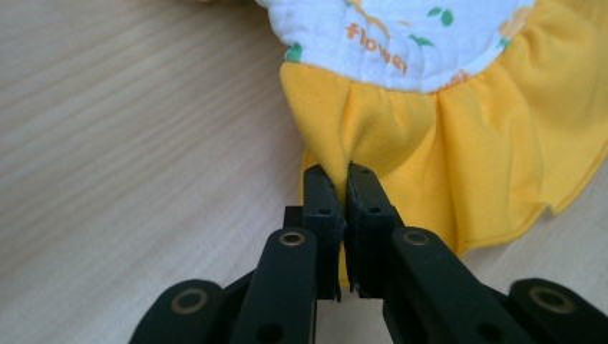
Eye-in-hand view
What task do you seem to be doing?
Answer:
Gripping or handling a cloth item
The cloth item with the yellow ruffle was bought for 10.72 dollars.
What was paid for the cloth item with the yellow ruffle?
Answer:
It was bought for 10.72 dollars.
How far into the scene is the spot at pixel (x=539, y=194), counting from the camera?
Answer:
approximately 13.6 centimetres
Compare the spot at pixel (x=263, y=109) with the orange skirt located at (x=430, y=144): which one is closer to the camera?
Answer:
the orange skirt located at (x=430, y=144)
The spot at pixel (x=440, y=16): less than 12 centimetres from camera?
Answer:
no
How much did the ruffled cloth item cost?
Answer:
Can't tell from the photo
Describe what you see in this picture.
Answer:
A black gripper is at the edge of a white printed cloth item with a yellow ruffle, which lies on a light wood-grain surface.
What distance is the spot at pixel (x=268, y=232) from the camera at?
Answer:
approximately 12.3 centimetres
